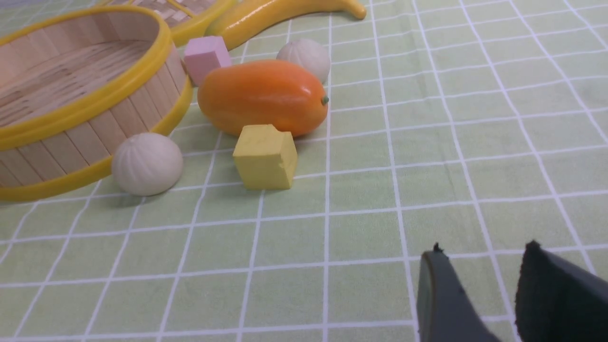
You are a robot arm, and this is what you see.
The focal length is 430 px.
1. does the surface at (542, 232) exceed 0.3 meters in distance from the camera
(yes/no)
No.
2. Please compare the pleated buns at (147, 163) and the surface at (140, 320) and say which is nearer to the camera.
The surface at (140, 320).
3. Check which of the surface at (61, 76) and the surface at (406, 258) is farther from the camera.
The surface at (61, 76).
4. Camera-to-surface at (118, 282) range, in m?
Roughly 0.281 meters.
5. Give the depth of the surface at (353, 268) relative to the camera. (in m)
Roughly 0.250 meters.
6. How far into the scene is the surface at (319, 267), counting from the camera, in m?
Roughly 0.255 meters.
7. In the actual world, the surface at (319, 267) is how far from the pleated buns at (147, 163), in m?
Roughly 0.152 meters.
